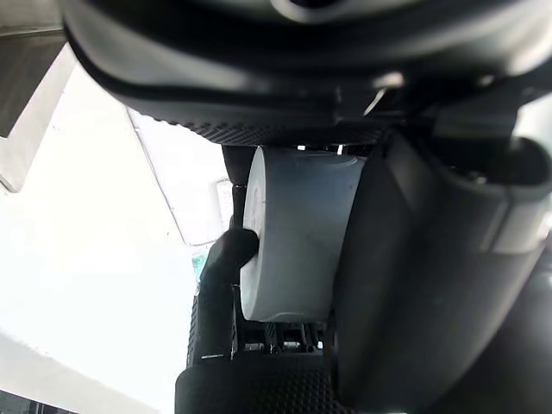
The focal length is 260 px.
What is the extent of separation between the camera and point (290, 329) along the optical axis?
5.05 inches

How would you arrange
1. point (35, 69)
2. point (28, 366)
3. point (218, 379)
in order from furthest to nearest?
1. point (35, 69)
2. point (28, 366)
3. point (218, 379)

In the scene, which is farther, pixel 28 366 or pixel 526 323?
pixel 28 366

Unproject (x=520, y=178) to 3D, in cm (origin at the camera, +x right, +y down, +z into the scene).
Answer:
(3.7, -0.7, 4.2)

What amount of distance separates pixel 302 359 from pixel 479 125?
4.35 inches

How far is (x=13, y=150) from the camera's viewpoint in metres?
0.180

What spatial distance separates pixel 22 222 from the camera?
0.574ft

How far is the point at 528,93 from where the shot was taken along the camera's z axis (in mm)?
43

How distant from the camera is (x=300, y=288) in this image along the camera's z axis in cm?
8.4

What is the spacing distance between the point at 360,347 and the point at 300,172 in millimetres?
52

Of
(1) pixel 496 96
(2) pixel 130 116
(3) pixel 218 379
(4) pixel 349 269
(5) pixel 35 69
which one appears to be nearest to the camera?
(1) pixel 496 96

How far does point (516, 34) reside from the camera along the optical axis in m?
0.038

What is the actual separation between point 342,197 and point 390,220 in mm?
31

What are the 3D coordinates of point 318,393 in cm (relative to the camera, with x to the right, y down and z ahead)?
(1.2, 7.1, 10.5)

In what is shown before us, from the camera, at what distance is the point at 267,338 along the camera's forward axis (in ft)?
0.398

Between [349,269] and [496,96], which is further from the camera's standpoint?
[349,269]

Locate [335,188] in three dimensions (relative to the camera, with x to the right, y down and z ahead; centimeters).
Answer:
(1.5, -1.0, 8.1)

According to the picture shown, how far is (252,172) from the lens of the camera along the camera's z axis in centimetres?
10.4

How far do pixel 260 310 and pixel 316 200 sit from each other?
42 mm

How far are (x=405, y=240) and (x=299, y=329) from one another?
0.099 metres

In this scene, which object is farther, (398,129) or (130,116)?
(130,116)

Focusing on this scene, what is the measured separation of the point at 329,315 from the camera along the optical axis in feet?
0.270

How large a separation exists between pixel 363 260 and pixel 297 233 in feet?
0.081
